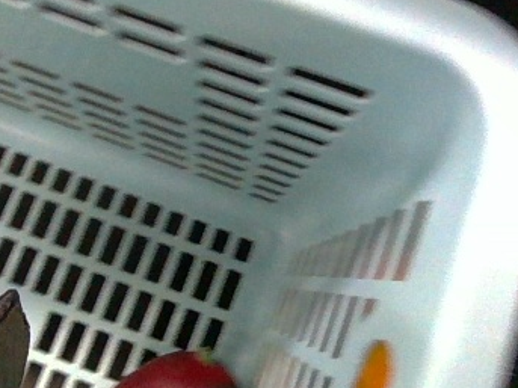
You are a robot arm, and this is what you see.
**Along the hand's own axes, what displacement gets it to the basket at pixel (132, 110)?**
left: 1.8 inches, then down: 1.6 inches, then forward: 6.7 inches

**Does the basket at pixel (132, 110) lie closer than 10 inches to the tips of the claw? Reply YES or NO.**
YES

